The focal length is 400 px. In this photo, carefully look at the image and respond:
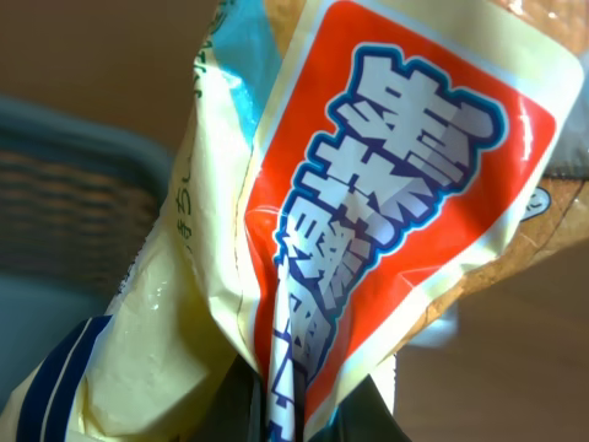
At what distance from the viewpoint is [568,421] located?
70.1 cm

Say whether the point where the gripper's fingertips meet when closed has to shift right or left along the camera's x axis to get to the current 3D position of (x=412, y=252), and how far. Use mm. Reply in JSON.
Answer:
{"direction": "right", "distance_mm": 24}

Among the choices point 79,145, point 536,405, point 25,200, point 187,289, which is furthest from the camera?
point 536,405

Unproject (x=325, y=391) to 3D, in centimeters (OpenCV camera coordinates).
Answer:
(0.5, 2.9, 6.7)

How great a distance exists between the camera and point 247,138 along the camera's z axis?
77 mm

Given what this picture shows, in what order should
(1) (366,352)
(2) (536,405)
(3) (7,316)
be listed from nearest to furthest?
(1) (366,352)
(3) (7,316)
(2) (536,405)

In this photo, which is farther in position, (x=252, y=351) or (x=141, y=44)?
(x=141, y=44)

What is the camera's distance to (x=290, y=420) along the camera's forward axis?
0.201 ft

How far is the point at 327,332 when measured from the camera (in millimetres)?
72

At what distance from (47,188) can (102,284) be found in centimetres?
14.1

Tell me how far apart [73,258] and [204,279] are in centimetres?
40.3

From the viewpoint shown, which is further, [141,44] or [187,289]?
[141,44]

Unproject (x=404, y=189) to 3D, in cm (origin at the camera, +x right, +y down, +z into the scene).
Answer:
(2.0, -0.6, 7.2)

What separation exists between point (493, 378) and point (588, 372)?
0.258 meters

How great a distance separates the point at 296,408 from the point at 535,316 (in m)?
0.931

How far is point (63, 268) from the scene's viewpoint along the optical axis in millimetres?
428

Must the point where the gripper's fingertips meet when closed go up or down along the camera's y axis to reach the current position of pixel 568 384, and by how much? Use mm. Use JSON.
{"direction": "down", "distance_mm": 275}

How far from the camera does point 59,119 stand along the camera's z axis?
0.311 metres

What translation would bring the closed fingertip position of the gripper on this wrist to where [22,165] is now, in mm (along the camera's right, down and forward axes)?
(-219, -79, 223)

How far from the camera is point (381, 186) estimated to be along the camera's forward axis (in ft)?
0.238

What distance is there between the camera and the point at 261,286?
7.5 centimetres

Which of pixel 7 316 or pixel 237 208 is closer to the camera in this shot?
pixel 237 208

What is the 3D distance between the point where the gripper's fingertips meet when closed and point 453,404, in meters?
0.647

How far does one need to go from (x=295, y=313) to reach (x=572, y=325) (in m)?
1.009

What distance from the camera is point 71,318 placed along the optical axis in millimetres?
461

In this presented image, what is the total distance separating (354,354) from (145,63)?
1.676 feet

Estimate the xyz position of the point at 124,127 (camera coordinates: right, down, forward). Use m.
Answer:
(-0.238, -0.131, 0.552)
